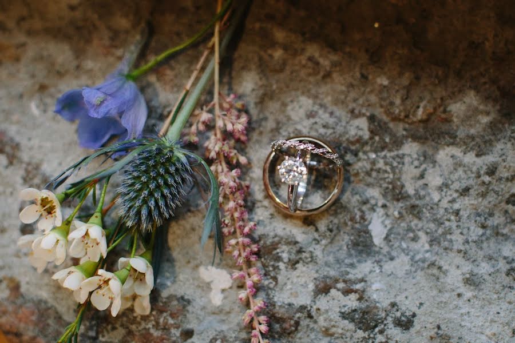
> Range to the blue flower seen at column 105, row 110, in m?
0.190 m
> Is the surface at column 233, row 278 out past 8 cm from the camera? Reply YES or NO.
YES
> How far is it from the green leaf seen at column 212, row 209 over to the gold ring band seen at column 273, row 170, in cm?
2.8 cm
